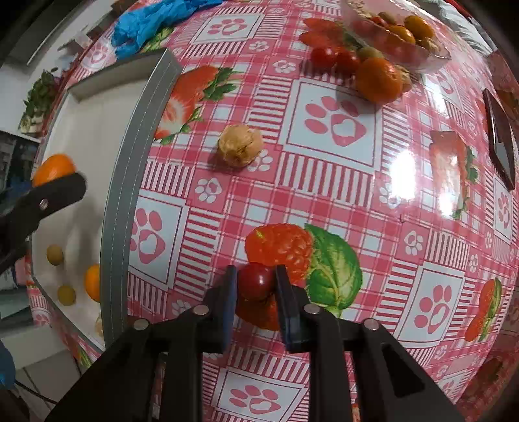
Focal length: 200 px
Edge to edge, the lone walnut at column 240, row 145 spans 3.1 centimeters.
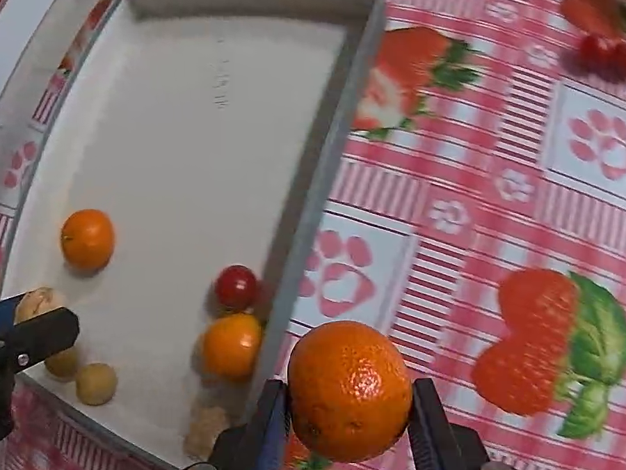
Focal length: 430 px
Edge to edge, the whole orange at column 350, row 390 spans 3.0 centimeters.
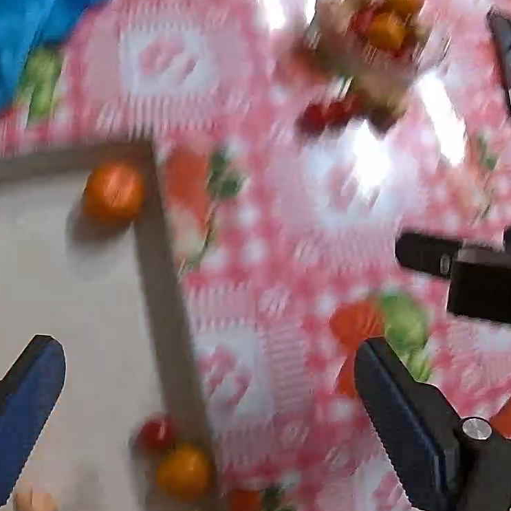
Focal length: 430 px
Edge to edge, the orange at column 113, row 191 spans 3.8 centimeters.
